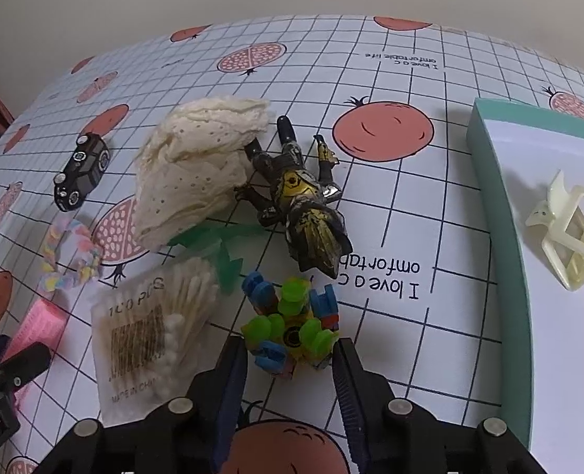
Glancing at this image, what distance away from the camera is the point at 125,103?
1.010ft

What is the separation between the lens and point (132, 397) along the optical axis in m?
0.10

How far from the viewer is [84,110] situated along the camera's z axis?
33.9 cm

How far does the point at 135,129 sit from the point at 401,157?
236 millimetres

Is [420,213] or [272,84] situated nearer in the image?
[420,213]

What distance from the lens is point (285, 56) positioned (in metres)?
0.28

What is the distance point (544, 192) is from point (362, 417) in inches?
6.96

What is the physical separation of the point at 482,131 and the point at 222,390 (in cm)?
17.8

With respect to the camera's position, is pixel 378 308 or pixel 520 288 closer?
pixel 520 288

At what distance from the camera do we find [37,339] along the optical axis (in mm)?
148

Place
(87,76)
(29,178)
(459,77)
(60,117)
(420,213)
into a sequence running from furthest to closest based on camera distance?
1. (87,76)
2. (60,117)
3. (29,178)
4. (459,77)
5. (420,213)

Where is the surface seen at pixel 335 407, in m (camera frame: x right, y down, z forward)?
(0.019, 0.073, 0.123)

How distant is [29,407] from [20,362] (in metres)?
0.06

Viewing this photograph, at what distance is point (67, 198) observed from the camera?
0.21 m

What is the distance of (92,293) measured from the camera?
0.18 m

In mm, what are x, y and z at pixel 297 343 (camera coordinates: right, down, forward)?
(2, 38, 110)

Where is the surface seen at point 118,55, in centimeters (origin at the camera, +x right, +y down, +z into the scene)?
(-29.1, -31.7, 42.8)

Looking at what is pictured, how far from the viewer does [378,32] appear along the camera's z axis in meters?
0.28

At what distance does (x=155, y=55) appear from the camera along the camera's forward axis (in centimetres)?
37.3

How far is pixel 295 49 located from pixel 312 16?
0.303ft

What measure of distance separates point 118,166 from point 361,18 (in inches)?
12.10

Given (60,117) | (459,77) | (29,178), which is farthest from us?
(60,117)

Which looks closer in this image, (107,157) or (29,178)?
(107,157)
